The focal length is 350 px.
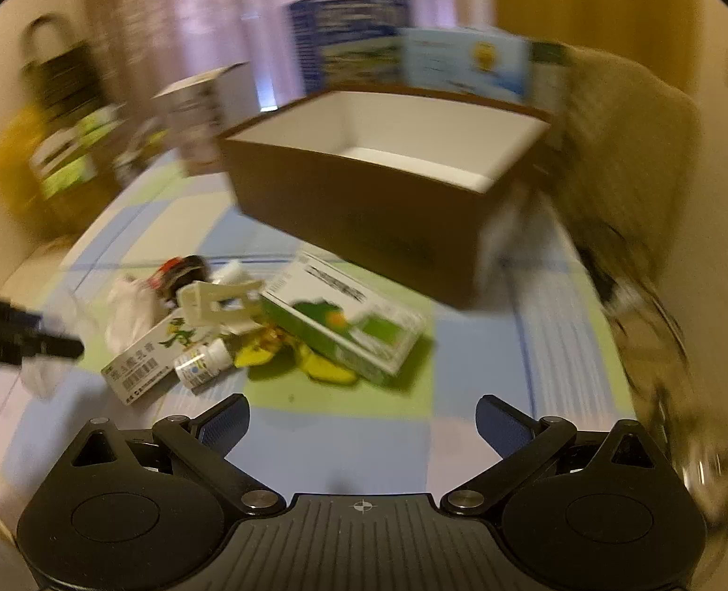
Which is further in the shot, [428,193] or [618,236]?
[618,236]

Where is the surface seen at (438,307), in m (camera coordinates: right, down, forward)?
(0.065, 0.010, 0.301)

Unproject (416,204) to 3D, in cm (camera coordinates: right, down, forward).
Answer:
(3.8, -6.6, 25.0)

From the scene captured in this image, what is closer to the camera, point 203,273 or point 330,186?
point 330,186

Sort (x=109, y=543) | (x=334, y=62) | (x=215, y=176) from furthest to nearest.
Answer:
(x=215, y=176)
(x=334, y=62)
(x=109, y=543)

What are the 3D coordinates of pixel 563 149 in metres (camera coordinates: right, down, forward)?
(0.389, -0.292, 0.567)

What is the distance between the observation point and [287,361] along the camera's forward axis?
275mm

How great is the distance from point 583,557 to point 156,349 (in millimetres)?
306

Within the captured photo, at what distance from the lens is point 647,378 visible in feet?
1.720

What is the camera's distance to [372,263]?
13.15 inches

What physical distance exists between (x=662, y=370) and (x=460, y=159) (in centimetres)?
60.2

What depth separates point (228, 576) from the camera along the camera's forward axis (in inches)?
1.37

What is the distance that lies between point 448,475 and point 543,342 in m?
0.136

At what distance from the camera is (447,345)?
0.888 feet

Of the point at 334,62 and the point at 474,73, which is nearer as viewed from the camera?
the point at 474,73

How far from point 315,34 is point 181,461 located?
1.949ft

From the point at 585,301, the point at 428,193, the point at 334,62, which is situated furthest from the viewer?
the point at 334,62

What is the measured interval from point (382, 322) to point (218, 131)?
1.565ft

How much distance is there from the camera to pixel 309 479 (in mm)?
203

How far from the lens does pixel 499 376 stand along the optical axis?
24.4cm

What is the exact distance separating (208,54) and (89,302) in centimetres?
148.1

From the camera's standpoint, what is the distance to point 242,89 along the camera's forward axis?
531 millimetres

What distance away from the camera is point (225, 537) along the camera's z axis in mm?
44
